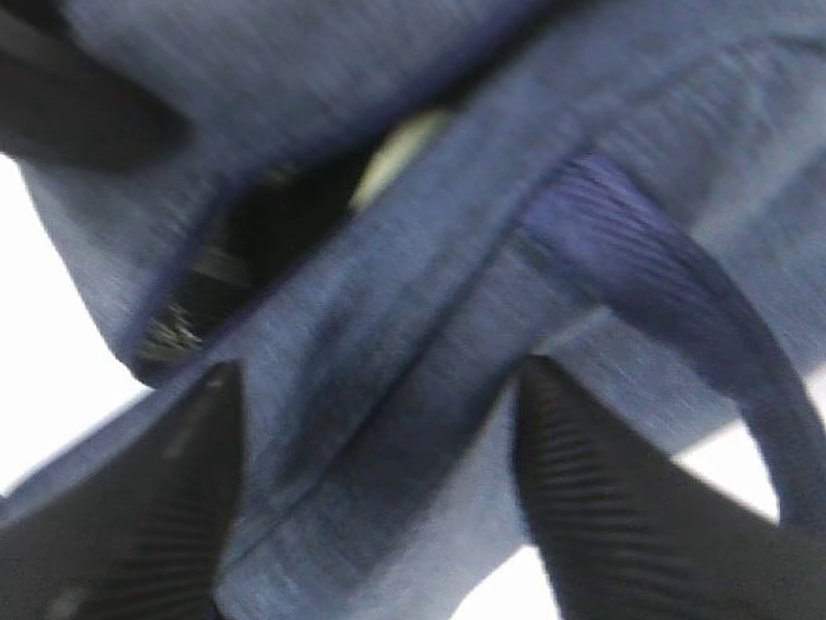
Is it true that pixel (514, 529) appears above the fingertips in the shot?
No.
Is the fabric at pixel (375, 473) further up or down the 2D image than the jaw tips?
The fabric at pixel (375, 473) is further down in the 2D image.
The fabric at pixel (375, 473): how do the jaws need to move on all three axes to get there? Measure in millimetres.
It needs 0 millimeters left, 15 millimeters down and 1 millimeter back.
